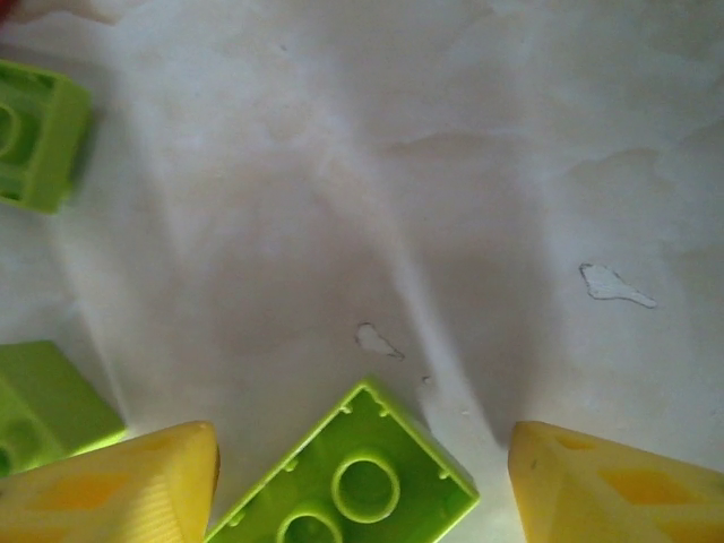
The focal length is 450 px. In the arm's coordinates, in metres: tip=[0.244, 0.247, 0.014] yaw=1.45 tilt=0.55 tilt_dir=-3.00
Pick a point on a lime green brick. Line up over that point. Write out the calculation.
Lime green brick: at (53, 415)
Where the gripper would land: (365, 444)
Offset right in the picture ~ -0.063 m
Offset up in the picture ~ 0.006 m
Picture right, in the arm's axes = (cos(yaw), sin(yaw)) = (cos(1.45), sin(1.45)) = (0.121, 0.993)
Picture up, in the arm's axes = (-sin(yaw), cos(yaw)) = (-0.993, 0.121)
Move = offset right * picture right + offset up * picture up = -0.063 * (0.121, 0.993) + 0.006 * (-0.993, 0.121) = (-0.014, -0.062) m
Target = tip + move = (0.244, 0.247) + (-0.014, -0.062) = (0.230, 0.185) m
Length of the move = sqrt((-0.014)**2 + (-0.062)**2) = 0.064 m
Lined up before moving (within 0.02 m)? 0.064 >= 0.02, so no
